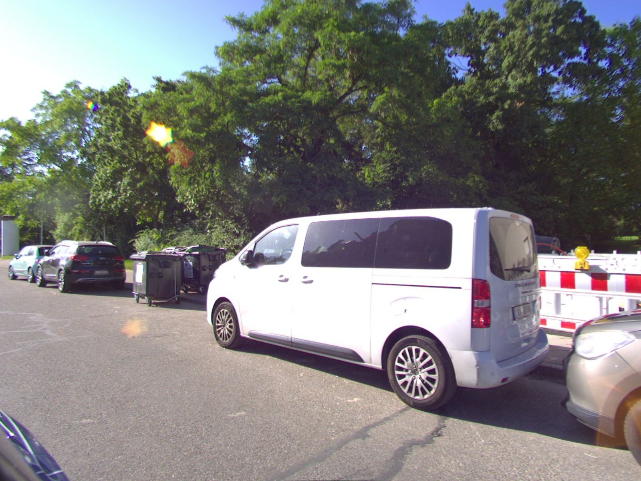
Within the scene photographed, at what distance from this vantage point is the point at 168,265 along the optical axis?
10418 mm

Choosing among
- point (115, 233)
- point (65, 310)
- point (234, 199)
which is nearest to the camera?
point (65, 310)

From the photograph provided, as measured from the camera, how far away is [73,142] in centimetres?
2943

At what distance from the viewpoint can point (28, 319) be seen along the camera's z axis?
8163 mm

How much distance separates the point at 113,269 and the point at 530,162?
20758 millimetres

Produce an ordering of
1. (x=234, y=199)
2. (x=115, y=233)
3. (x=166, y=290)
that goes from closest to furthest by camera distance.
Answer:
(x=166, y=290) → (x=234, y=199) → (x=115, y=233)

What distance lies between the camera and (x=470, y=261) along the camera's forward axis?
11.2 feet

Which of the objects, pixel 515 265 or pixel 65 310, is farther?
pixel 65 310

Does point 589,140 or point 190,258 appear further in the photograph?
point 589,140

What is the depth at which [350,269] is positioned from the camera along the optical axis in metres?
4.32

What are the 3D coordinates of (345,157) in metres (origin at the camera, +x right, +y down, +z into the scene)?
(0.85, -2.68, 13.26)

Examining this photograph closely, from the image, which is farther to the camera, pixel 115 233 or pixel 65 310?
pixel 115 233

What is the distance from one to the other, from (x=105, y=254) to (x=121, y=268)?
681mm

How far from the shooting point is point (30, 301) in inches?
431

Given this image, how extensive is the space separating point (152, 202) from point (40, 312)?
11.2 metres

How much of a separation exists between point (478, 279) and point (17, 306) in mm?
10710

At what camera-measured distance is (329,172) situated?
522 inches

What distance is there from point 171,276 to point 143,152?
10.3m

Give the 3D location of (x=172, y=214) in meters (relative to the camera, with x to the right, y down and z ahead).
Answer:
(-7.34, -1.24, 20.26)

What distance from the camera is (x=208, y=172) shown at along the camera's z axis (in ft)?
42.2

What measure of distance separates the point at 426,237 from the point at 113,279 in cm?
1261

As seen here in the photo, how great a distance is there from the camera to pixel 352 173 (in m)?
15.8

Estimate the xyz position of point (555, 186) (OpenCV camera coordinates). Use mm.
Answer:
(13830, -3091, 22923)
